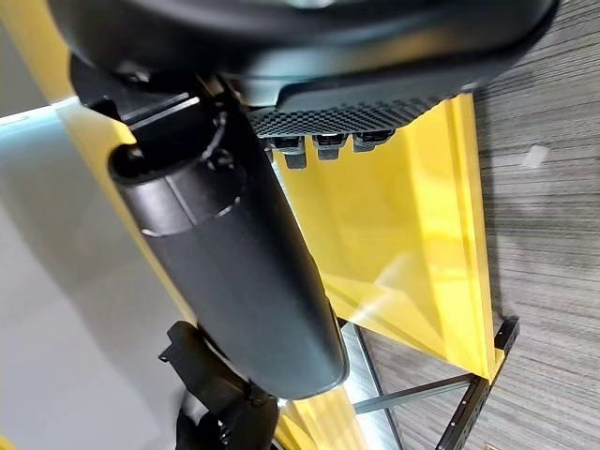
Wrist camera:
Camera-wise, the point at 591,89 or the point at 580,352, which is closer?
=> point at 591,89
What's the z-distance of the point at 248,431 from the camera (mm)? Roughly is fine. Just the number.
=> 298
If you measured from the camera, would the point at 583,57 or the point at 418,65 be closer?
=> point at 418,65
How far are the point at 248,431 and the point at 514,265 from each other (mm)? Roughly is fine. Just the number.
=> 750
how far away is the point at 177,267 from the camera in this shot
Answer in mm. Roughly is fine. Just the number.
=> 60
